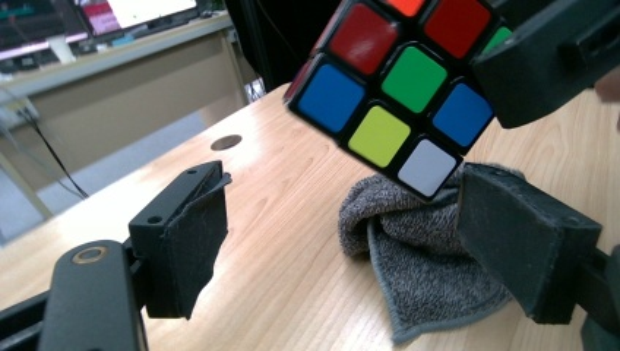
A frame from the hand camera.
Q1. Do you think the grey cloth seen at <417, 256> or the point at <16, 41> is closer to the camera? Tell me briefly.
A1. It looks like the grey cloth seen at <417, 256> is nearer.

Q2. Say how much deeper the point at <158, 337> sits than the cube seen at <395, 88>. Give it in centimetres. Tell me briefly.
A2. 11.7 cm farther.

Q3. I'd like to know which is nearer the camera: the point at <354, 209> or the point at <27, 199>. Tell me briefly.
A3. The closer one is the point at <354, 209>.

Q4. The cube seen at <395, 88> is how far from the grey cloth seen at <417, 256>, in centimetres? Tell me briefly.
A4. ~14.7 cm

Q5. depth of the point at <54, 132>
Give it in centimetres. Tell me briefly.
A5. It's 125.3 cm away.

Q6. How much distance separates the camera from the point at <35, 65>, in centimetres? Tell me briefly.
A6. It's about 129.7 cm away.

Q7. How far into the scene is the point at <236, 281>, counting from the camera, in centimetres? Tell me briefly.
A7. I'd estimate 25.1 cm.

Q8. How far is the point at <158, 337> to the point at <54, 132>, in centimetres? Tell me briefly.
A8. They're about 140.2 cm apart.

